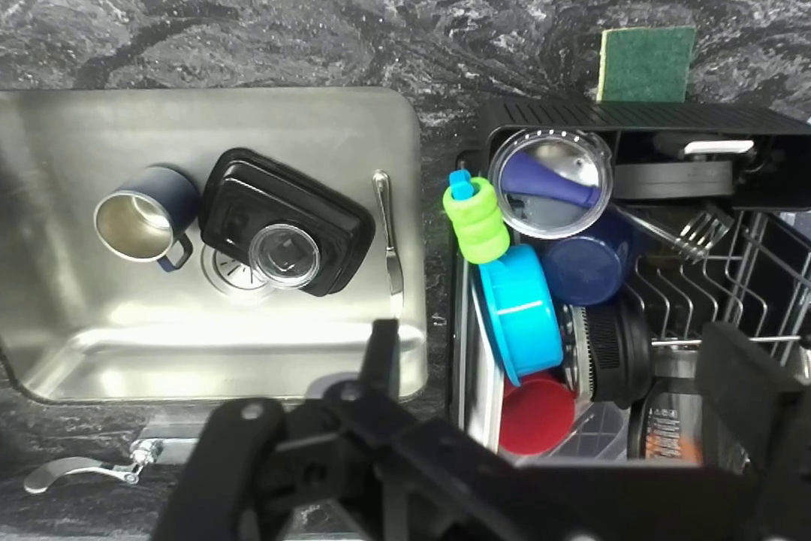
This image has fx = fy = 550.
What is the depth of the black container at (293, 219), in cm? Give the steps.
Real size: about 21.5 cm
Edge pixels: (206, 187), (363, 259)
Apparent size = sqrt((363 - 206)^2 + (259 - 187)^2) = 173 px
Distance from the camera = focal length * real size / apparent size = 550 * 21.5 / 173 = 68.4 cm
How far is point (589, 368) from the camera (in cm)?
43.7
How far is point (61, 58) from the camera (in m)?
0.51
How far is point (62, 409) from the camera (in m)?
0.75
